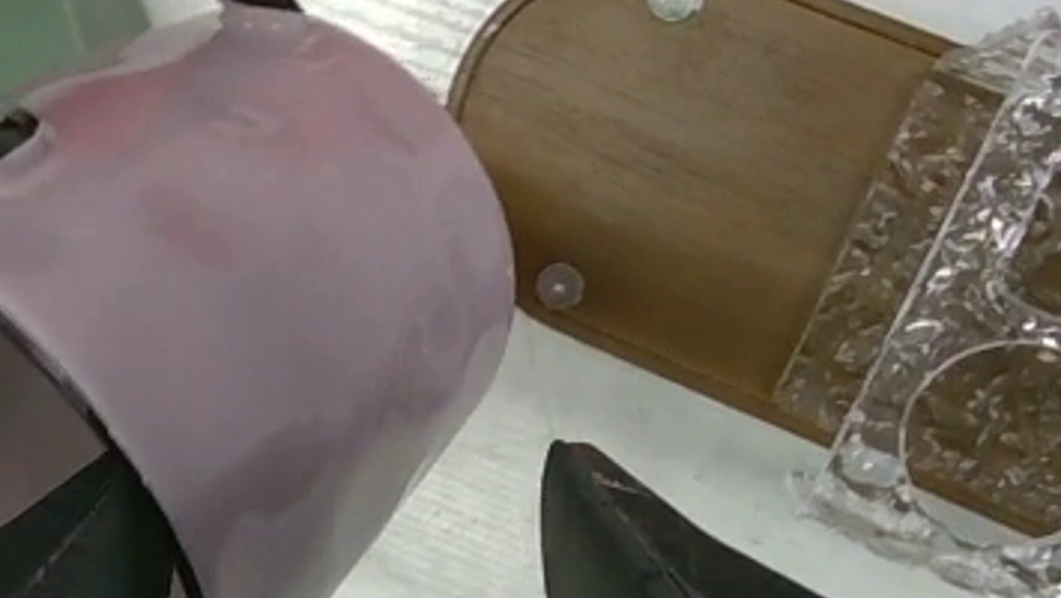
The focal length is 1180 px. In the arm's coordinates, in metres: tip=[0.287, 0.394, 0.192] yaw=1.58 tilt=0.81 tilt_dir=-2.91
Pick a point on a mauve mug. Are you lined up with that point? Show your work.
Mauve mug: pixel (219, 258)
Going straight down, the gripper lands at: (353, 464)
Error right in the image ~ -0.013 m
Error up in the image ~ 0.026 m
Image right, in the arm's axes = (cos(yaw), sin(yaw)) = (cos(1.58), sin(1.58)) = (-0.009, 1.000)
Image up, in the arm's axes = (-sin(yaw), cos(yaw)) = (-1.000, -0.009)
Move = error right * image right + error up * image up = -0.013 * (-0.009, 1.000) + 0.026 * (-1.000, -0.009) = (-0.026, -0.013) m
Target = tip + move = (0.287, 0.394) + (-0.026, -0.013) = (0.261, 0.381) m
Distance to move = sqrt((-0.026)**2 + (-0.013)**2) = 0.029 m
Lined up (within 0.02 m)? 0.029 >= 0.02, so no
